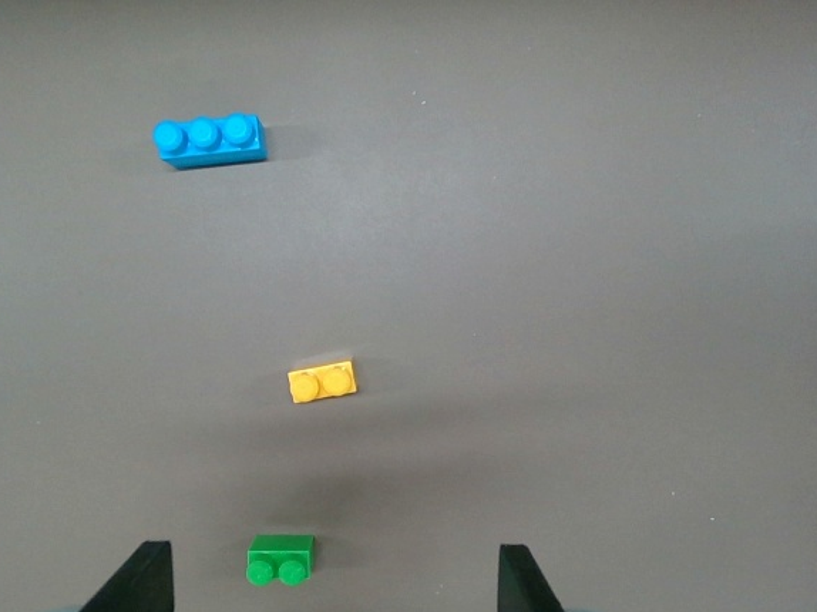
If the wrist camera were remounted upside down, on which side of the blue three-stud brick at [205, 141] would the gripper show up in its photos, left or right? left
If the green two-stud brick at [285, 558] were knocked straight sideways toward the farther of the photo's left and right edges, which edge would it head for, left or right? right
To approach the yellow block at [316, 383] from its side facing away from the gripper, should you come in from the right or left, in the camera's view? left
